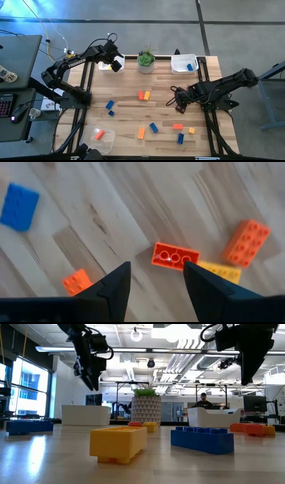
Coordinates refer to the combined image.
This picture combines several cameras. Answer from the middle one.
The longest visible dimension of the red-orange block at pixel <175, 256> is 0.065 m.
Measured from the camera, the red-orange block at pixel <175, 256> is 0.211 m away.
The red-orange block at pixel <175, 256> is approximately 0.033 m in width.
